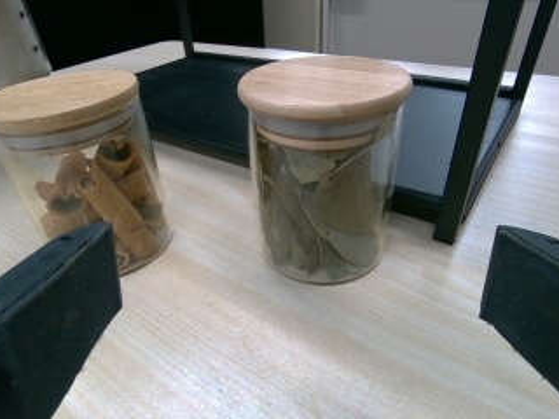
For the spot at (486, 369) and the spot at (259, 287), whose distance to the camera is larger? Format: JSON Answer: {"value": "spot at (259, 287)"}
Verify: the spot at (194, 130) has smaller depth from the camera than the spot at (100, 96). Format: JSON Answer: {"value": false}
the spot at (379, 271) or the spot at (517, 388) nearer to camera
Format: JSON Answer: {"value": "spot at (517, 388)"}
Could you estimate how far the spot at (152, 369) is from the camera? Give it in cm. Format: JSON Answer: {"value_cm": 13.4}
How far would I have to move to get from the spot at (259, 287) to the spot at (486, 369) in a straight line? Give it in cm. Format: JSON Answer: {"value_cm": 8.9}
